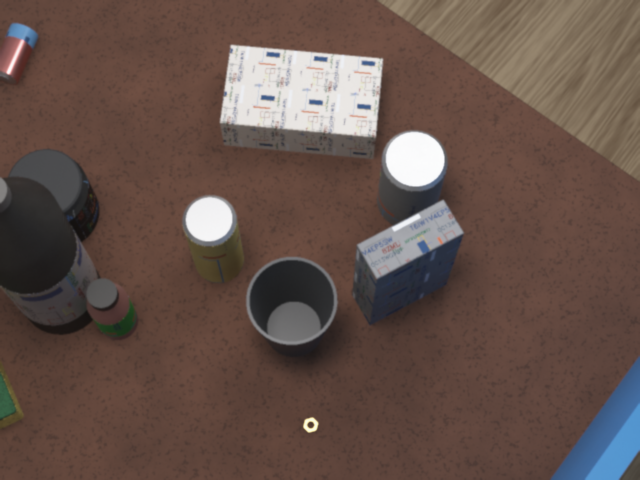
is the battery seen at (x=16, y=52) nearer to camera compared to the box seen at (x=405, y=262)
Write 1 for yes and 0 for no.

0

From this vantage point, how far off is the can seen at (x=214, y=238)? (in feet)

roughly 3.9 feet

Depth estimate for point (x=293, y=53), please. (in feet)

roughly 4.4 feet

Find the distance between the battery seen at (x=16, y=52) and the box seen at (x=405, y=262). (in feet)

roughly 1.7 feet

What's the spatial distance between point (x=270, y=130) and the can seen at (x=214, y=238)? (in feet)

roughly 0.6 feet

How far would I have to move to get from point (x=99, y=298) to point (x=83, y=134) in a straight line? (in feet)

roughly 0.8 feet

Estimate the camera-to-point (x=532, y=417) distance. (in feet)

roughly 4.2 feet

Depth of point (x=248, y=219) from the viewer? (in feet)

roughly 4.4 feet

